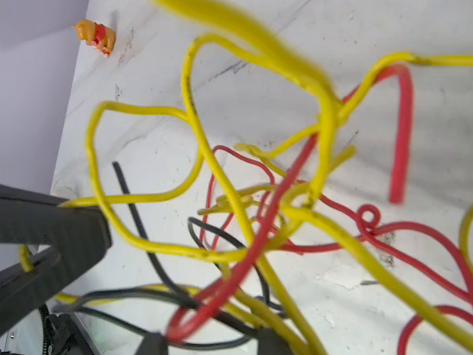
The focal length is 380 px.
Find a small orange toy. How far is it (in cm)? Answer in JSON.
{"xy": [96, 34], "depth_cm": 46.3}
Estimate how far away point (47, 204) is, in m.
0.126
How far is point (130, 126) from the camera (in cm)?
40.5
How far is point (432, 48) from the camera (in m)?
0.178
